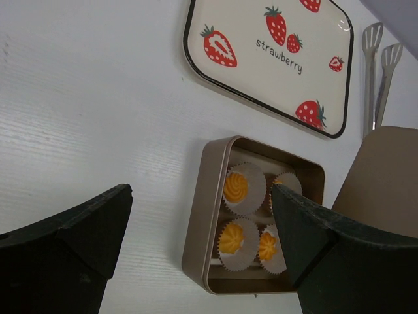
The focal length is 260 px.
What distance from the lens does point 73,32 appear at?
266mm

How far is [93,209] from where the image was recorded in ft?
0.335

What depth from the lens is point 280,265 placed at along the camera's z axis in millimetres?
371

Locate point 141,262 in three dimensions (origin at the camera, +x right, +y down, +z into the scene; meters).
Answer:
(-0.080, 0.116, 0.292)

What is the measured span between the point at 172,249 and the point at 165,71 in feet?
0.722

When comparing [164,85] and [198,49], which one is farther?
[198,49]

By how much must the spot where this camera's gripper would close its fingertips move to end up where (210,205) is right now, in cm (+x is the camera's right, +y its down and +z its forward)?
(0.6, 3.6, 14.5)

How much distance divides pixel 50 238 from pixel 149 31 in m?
0.297

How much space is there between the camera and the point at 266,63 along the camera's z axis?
405 millimetres

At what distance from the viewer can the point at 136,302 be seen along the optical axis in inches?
11.27

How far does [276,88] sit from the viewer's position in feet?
1.354

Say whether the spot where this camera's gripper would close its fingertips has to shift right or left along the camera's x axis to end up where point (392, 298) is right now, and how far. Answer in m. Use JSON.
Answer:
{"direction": "right", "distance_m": 0.047}

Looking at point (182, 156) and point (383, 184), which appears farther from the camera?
point (182, 156)

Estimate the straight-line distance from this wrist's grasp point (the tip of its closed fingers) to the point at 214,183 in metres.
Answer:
0.151

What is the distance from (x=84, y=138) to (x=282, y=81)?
31.3 centimetres

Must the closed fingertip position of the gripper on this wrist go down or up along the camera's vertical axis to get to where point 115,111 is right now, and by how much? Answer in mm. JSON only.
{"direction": "up", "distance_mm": 71}

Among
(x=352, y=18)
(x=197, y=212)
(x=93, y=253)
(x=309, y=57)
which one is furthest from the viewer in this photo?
(x=352, y=18)

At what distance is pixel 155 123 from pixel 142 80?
0.053m

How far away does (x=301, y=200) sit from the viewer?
0.112m

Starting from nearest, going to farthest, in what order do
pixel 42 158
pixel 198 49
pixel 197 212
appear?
pixel 42 158 → pixel 197 212 → pixel 198 49

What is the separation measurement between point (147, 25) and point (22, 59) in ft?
0.461

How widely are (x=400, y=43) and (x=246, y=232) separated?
59.0 cm

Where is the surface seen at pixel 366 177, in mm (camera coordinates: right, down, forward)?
(169, 18, 276)

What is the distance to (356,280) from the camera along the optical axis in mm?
65

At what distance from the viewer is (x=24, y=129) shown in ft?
0.788

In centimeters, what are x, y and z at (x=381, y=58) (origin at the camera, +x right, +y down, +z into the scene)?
(41.0, -24.6, 60.6)

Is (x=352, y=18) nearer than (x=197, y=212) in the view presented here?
No
